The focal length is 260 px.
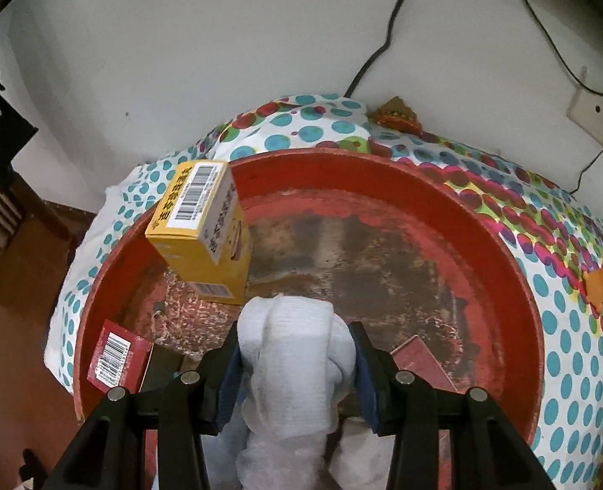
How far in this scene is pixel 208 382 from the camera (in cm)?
7.1

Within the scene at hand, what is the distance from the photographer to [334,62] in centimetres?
25.9

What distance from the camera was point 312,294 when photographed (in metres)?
0.178

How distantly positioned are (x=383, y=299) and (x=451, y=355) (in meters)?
0.066

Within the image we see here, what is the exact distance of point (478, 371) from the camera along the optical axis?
0.453 ft

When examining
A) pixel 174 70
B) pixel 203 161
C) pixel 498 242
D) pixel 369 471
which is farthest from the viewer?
pixel 174 70

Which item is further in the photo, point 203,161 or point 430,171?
point 430,171

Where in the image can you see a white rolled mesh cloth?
(294, 354)

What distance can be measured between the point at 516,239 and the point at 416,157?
0.142m

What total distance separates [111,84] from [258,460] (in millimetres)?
610

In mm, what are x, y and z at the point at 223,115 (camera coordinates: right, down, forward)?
(-125, -215, 374)

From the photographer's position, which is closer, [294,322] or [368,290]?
[294,322]

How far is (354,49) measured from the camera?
0.781 feet

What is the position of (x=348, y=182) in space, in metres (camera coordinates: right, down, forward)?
(0.041, -0.055, 0.219)

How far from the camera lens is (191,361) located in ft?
0.502

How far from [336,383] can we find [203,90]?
1.393 ft

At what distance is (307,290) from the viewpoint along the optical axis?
0.592 feet

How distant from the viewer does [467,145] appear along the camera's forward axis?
11.13 inches
